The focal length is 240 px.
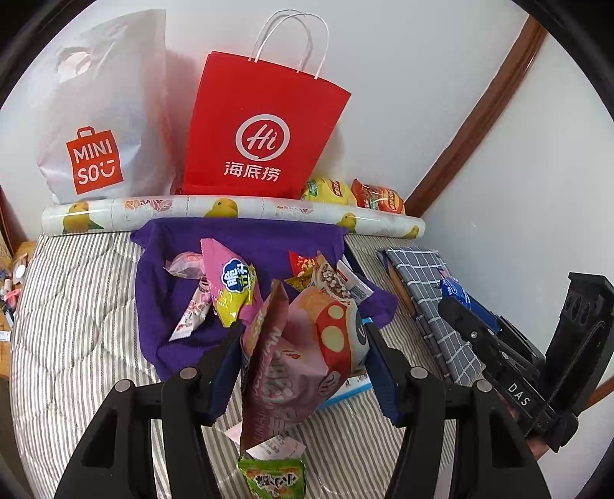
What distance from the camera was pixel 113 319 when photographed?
0.720 ft

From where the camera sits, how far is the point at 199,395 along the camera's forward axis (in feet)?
0.21

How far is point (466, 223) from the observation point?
586mm

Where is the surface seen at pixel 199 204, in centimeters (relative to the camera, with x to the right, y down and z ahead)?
(-15.5, -9.4, 32.2)

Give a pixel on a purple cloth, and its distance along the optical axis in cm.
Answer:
[165, 292], 25.8 cm

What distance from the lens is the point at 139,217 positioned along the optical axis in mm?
281

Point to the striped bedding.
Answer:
(77, 307)

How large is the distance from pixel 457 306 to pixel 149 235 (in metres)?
0.37

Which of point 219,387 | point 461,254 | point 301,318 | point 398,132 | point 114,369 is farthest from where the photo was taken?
point 461,254

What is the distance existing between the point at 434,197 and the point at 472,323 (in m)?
0.69

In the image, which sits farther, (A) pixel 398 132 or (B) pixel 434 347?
(A) pixel 398 132

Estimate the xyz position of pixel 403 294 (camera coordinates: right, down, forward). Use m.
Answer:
(0.205, 0.057, 0.448)

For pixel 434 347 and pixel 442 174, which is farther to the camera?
pixel 442 174

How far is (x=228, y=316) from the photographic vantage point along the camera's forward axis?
24.6 centimetres

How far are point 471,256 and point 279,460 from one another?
2.314 feet

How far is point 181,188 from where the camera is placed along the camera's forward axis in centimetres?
37.9

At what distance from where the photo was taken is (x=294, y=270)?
363mm

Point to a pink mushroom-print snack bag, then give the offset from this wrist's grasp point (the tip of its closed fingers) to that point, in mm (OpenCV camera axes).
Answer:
(307,357), offset (2, 1, -41)

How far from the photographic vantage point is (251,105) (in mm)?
270

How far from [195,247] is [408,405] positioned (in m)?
0.34
